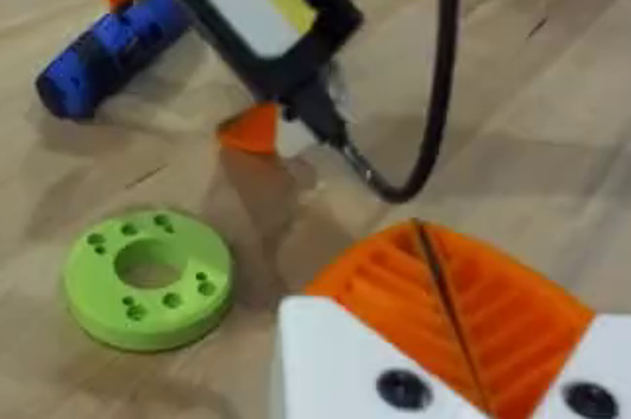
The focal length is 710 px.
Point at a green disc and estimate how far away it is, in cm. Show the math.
Pixel: (147, 271)
Opposite edges: (65, 281), (230, 281)
Apparent size = 230 − 65 = 165 px
True size ≈ 8.5 cm
Depth = focal length × true size ÷ apparent size = 710 × 8.5 ÷ 165 = 36.6 cm
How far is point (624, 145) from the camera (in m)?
0.518
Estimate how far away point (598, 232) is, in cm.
44.6
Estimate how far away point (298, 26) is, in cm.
31.2
